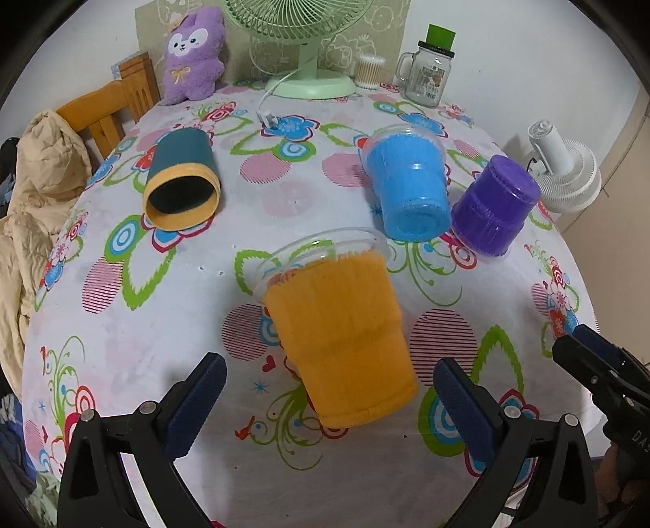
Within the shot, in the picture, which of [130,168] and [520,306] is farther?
[130,168]

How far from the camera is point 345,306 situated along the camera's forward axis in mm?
101

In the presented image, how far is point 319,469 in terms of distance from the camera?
0.118 metres

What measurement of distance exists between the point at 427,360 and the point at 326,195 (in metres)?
0.164

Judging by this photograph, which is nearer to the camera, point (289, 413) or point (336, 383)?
point (336, 383)

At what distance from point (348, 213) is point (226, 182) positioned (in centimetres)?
12.6

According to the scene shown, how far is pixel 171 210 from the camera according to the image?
191 mm

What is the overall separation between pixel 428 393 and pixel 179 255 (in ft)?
0.701

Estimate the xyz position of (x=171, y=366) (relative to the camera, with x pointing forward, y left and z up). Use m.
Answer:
(0.138, 0.106, -0.056)

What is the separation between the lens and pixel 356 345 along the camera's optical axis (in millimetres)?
100

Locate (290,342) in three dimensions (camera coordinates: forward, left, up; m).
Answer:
(0.108, 0.016, -0.027)

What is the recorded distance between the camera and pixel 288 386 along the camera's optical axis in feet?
0.464

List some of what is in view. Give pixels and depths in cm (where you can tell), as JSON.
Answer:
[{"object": "flowered bench", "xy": [170, 325], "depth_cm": 15.1}, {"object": "orange cup", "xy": [341, 332], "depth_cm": 10.0}, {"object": "teal-and-yellow cup", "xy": [183, 178]}, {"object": "blue cup", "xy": [410, 190], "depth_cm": 16.1}, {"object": "purple cup", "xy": [495, 207], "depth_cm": 16.0}]

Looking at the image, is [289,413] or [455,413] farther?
[289,413]

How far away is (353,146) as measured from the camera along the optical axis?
0.266m

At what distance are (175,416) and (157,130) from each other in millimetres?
440

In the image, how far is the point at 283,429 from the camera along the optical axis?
0.129m

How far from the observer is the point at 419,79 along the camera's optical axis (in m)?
0.337
